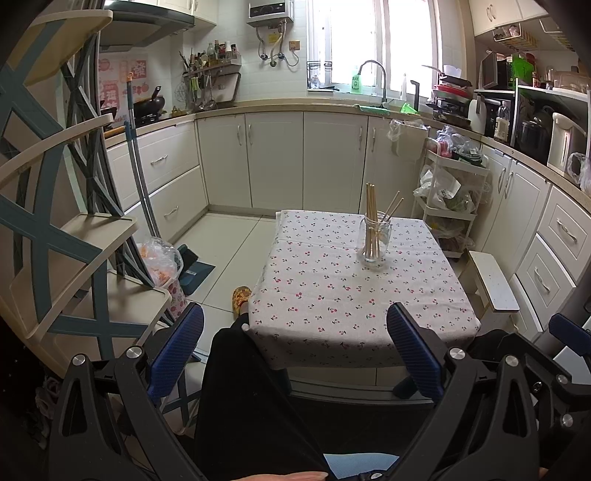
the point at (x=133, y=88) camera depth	1116 millimetres.
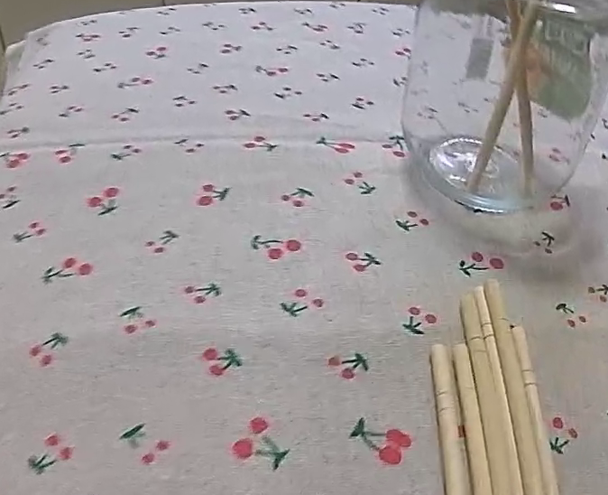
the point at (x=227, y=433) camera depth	155 millimetres.
